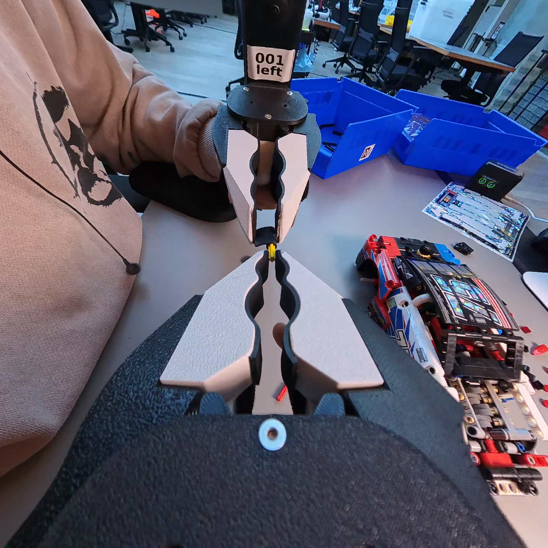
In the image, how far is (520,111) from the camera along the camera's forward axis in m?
3.847

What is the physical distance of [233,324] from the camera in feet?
0.267

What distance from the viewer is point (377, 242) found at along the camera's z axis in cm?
29.1

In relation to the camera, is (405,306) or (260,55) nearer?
(260,55)

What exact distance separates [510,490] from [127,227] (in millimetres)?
414

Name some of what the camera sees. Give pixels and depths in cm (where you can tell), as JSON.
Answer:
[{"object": "sticker sheet", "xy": [474, 216], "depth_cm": 44.6}, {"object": "short yellow pin", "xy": [271, 255]}]

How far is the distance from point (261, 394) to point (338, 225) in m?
0.273

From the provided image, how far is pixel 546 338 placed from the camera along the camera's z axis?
0.288 meters

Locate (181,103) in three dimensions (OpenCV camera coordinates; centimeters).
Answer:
(-12.3, -22.6, 30.5)

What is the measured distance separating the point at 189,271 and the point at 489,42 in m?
6.982

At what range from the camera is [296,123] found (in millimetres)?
200

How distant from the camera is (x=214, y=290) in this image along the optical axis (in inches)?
3.87

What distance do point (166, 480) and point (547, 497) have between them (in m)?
0.313

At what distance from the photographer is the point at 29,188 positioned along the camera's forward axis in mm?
172

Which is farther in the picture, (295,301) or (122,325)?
(122,325)

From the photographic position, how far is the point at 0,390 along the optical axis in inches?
5.24

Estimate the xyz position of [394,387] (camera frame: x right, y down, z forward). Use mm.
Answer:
(33, 31, 63)

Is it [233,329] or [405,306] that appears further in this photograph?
[405,306]
